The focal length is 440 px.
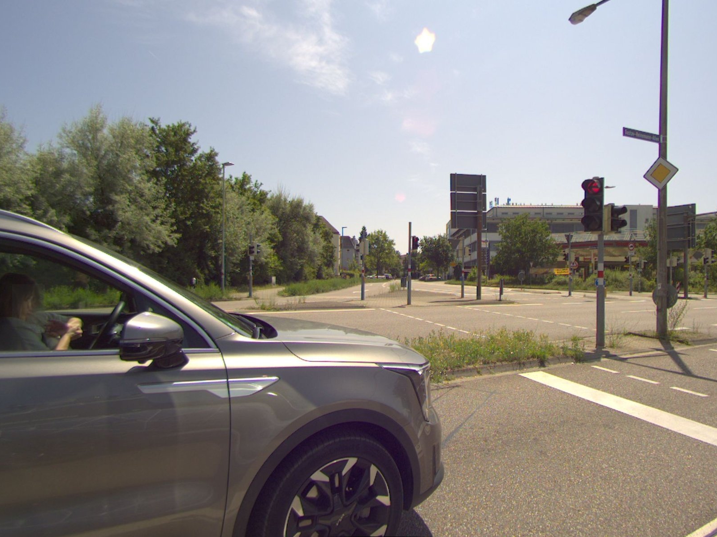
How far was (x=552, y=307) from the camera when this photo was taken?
1728 cm

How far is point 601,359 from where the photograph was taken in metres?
7.46

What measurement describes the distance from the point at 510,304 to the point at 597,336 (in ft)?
30.8

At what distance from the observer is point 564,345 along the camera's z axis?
826 centimetres

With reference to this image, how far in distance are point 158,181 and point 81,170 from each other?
127 inches

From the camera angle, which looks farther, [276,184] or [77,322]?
[276,184]

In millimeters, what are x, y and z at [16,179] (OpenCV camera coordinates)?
(-13646, -3416, 18413)

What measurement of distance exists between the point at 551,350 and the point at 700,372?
217 centimetres

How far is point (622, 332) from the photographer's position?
34.6 feet

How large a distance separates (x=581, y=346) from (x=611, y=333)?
2.39 meters

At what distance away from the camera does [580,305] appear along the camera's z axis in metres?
18.7

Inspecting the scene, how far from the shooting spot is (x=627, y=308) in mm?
17799

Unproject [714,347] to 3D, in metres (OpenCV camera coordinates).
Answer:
(7.41, 1.57, 8.80)

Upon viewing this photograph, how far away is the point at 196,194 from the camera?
27029 mm

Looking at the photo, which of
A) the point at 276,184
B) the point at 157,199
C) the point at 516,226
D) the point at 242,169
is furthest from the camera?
the point at 516,226

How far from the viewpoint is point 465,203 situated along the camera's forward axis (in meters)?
24.4

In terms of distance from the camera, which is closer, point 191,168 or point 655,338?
point 655,338

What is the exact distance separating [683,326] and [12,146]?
25.6m

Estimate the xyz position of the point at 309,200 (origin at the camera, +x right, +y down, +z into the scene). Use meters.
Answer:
(-4.87, -6.66, 45.21)

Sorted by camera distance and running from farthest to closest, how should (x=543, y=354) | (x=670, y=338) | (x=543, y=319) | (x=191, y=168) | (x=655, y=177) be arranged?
(x=191, y=168)
(x=543, y=319)
(x=655, y=177)
(x=670, y=338)
(x=543, y=354)

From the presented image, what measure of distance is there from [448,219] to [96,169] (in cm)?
1790

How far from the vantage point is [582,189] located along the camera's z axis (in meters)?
9.39

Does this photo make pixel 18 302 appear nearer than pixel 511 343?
Yes
